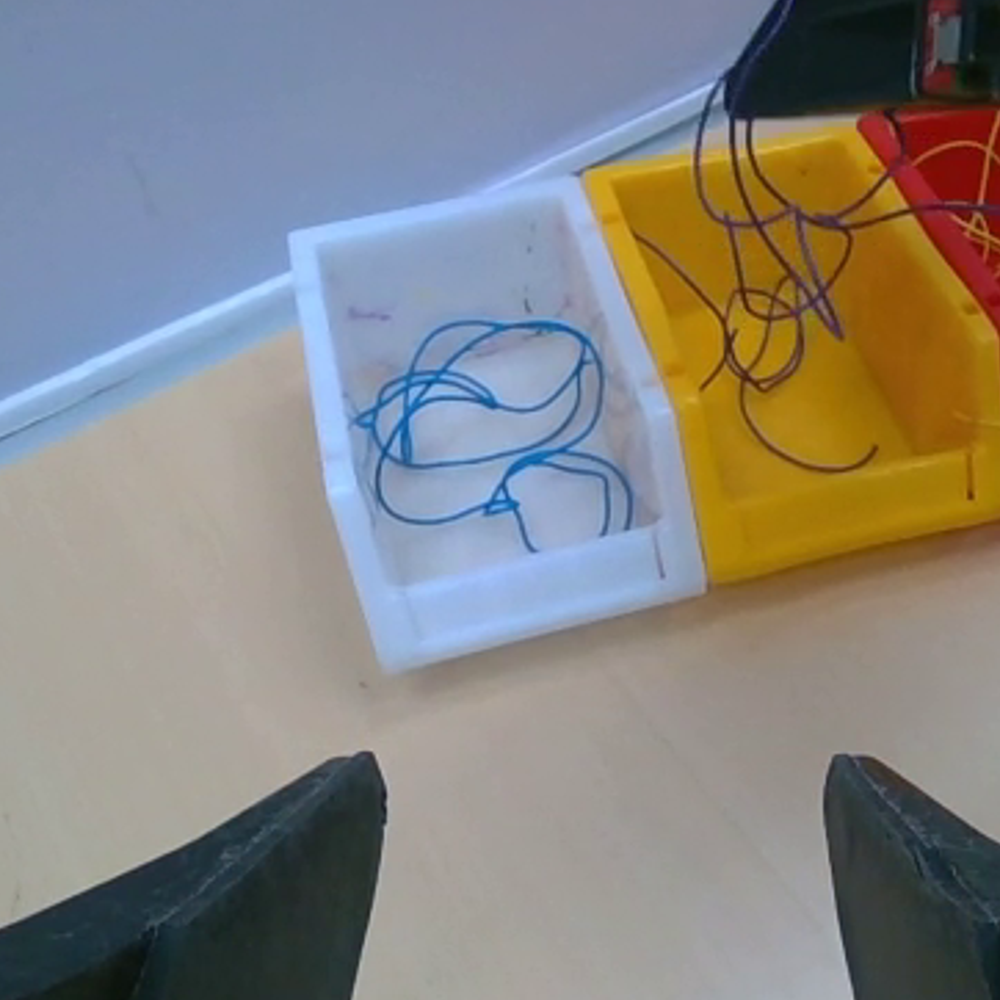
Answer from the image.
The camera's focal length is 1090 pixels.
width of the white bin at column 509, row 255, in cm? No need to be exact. Maybe 12 centimeters.
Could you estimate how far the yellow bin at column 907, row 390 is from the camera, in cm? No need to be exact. Its depth is about 44 centimeters.
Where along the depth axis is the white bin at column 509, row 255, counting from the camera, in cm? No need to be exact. Approximately 45 centimeters.
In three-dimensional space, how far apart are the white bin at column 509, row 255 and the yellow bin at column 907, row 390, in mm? It's about 175 millimeters.
